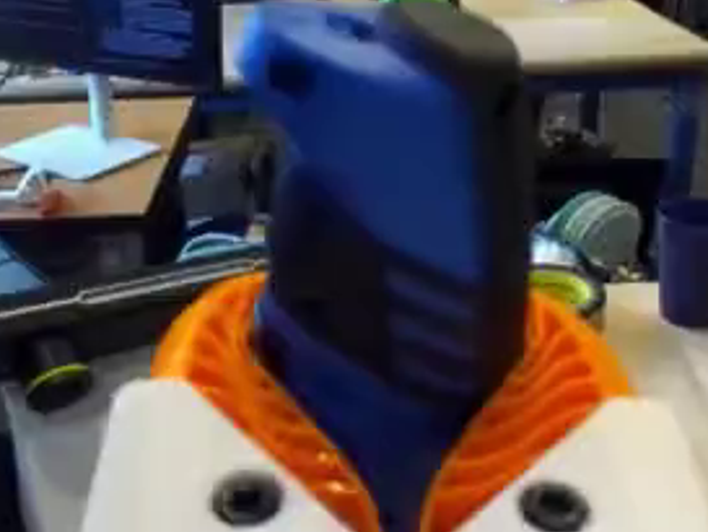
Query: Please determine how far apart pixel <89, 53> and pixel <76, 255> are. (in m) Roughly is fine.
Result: Roughly 0.3 metres.
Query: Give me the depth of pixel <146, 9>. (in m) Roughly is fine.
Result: Roughly 1.2 metres.
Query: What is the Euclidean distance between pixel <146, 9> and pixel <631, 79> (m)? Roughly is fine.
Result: Roughly 1.0 metres.
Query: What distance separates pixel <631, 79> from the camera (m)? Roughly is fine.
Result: Roughly 1.8 metres.
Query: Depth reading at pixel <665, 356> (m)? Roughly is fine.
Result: Roughly 0.8 metres.
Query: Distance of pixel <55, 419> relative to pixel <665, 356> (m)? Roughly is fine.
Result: Roughly 0.6 metres.
